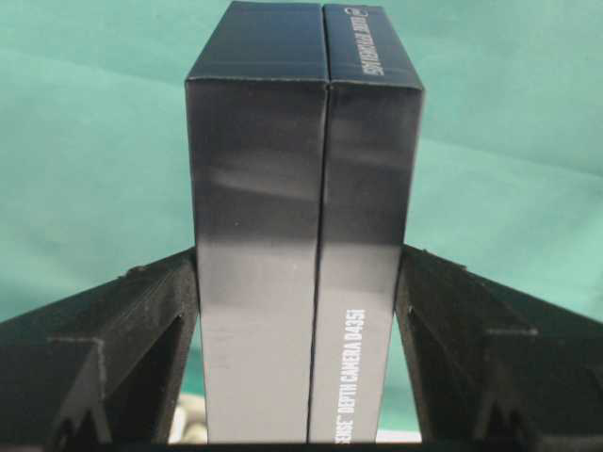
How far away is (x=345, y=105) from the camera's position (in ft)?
0.388

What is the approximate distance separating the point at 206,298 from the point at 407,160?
0.056 metres

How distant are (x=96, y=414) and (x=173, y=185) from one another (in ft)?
1.172

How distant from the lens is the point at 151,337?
12.6cm

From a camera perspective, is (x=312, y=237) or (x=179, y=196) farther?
(x=179, y=196)

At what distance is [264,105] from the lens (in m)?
0.117

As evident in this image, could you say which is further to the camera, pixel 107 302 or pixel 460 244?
pixel 460 244

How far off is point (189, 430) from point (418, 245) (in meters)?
0.236

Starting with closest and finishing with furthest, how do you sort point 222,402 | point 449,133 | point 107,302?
point 107,302, point 222,402, point 449,133

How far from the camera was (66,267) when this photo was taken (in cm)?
46.6

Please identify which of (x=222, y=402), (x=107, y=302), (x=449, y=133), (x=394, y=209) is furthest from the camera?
(x=449, y=133)

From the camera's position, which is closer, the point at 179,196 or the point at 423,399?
the point at 423,399

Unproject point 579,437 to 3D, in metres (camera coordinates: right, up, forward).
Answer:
(0.036, -0.026, 0.078)

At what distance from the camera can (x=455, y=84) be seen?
0.416 metres

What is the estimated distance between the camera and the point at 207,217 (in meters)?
0.131

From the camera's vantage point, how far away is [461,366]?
0.110 metres

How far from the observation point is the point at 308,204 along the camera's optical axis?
0.129 meters

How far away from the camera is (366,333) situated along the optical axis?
5.91 inches

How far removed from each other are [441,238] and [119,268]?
0.795ft

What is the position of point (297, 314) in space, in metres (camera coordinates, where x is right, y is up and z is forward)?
(0.000, -0.019, 0.145)

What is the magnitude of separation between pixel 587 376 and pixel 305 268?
6.9 centimetres

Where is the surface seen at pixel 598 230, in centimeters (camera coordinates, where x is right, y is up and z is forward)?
(21.8, 0.4, 44.3)
